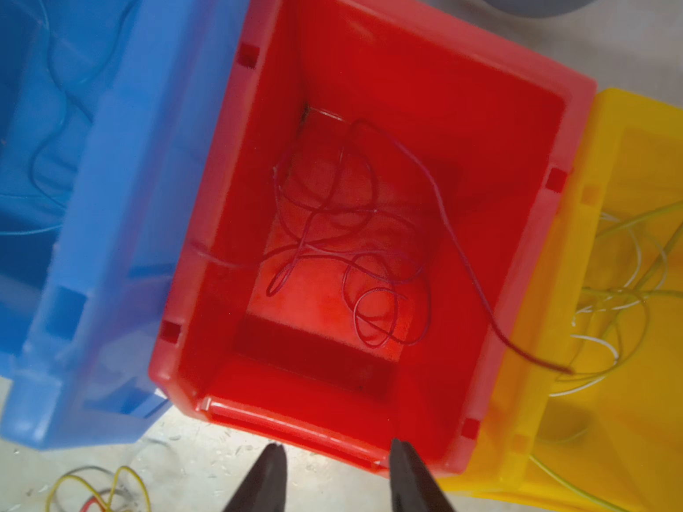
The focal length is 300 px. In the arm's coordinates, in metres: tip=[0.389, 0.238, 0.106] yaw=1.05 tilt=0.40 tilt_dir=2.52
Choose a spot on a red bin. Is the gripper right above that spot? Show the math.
Red bin: at (320, 338)
Spot straight below the gripper: (335, 358)
Error right in the picture ≈ -0.010 m
Error up in the picture ≈ 0.012 m
Picture right, in the arm's axes = (cos(yaw), sin(yaw)) = (cos(1.05), sin(1.05)) = (0.498, 0.867)
Picture up, in the arm's axes = (-sin(yaw), cos(yaw)) = (-0.867, 0.498)
Move = error right · picture right + error up · picture up = -0.010 · (0.498, 0.867) + 0.012 · (-0.867, 0.498) = (-0.015, -0.003) m
Target = tip + move = (0.389, 0.238) + (-0.015, -0.003) = (0.374, 0.235) m
Length of the move = √((-0.015)² + (-0.003)²) = 0.015 m
Lined up (within 0.02 m)? 0.015 < 0.02, so yes
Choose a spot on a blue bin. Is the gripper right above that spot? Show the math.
Blue bin: at (44, 305)
Spot straight below the gripper: (335, 358)
Error right in the picture ≈ -0.067 m
Error up in the picture ≈ 0.047 m
Picture right, in the arm's axes = (cos(yaw), sin(yaw)) = (cos(1.05), sin(1.05)) = (0.498, 0.867)
Picture up, in the arm's axes = (-sin(yaw), cos(yaw)) = (-0.867, 0.498)
Move = error right · picture right + error up · picture up = -0.067 · (0.498, 0.867) + 0.047 · (-0.867, 0.498) = (-0.074, -0.035) m
Target = tip + move = (0.389, 0.238) + (-0.074, -0.035) = (0.315, 0.203) m
Length of the move = √((-0.074)² + (-0.035)²) = 0.082 m
Lined up (within 0.02 m)? 0.082 ≥ 0.02, so no
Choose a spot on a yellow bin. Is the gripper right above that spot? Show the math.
Yellow bin: at (657, 439)
Spot straight below the gripper: (335, 358)
Error right in the picture ≈ 0.165 m
Error up in the picture ≈ -0.029 m
Picture right, in the arm's axes = (cos(yaw), sin(yaw)) = (cos(1.05), sin(1.05)) = (0.498, 0.867)
Picture up, in the arm's axes = (-sin(yaw), cos(yaw)) = (-0.867, 0.498)
Move = error right · picture right + error up · picture up = 0.165 · (0.498, 0.867) + (-0.029) · (-0.867, 0.498) = (0.107, 0.129) m
Target = tip + move = (0.389, 0.238) + (0.107, 0.129) = (0.496, 0.367) m
Length of the move = √(0.107² + 0.129²) = 0.168 m
Lined up (within 0.02 m)? 0.168 ≥ 0.02, so no
